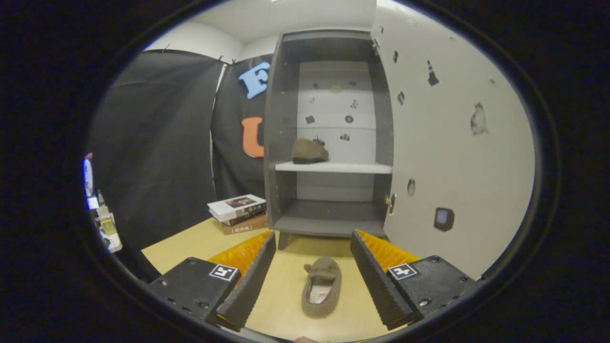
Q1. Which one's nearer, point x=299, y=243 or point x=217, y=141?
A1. Point x=299, y=243.

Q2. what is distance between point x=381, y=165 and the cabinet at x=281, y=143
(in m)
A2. 0.350 metres.

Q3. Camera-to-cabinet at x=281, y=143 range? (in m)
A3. 0.505 metres.

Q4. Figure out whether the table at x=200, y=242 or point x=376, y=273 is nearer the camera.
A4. Point x=376, y=273.

